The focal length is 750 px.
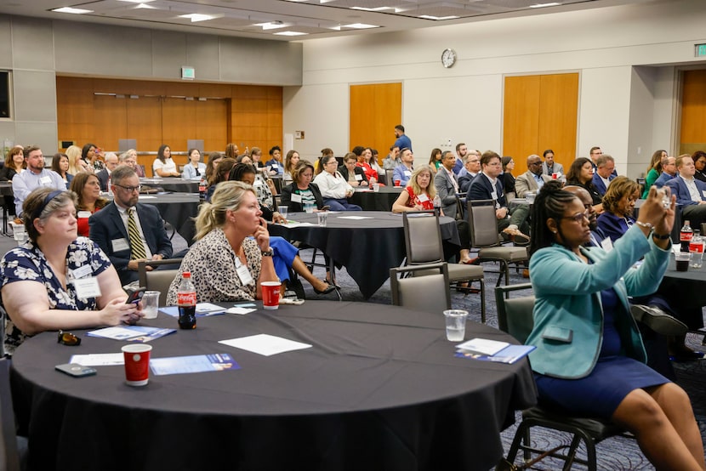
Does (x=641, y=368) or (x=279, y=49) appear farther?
(x=279, y=49)

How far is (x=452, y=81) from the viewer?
16828mm

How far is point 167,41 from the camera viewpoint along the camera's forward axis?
17.7 m

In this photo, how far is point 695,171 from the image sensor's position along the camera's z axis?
10.3 metres

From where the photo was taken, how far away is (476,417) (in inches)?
90.0

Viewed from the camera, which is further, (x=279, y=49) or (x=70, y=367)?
(x=279, y=49)

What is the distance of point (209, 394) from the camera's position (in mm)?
2213

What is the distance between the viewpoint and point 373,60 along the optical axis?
18.5 meters

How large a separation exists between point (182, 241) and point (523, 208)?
17.5 ft

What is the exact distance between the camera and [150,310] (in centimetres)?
321

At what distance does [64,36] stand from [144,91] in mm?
2876

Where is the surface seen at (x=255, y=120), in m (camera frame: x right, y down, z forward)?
(-2.65, -3.14, 20.52)

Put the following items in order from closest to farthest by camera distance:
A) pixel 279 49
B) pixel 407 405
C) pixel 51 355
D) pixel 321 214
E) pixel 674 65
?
pixel 407 405 < pixel 51 355 < pixel 321 214 < pixel 674 65 < pixel 279 49

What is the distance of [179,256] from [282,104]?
1610 centimetres

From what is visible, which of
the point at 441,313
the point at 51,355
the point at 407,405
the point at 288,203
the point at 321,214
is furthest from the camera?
the point at 288,203

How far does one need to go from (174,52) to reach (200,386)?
1672 centimetres

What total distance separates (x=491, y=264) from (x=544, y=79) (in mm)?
7269

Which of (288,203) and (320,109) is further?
(320,109)

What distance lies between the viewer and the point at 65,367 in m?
2.41

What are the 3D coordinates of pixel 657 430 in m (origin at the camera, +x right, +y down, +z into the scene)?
(1.08, 0.70, 2.68)

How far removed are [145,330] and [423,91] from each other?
15.1m

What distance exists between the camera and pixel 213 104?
20062 millimetres

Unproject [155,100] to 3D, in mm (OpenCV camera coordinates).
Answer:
(-5014, -3418, 19109)
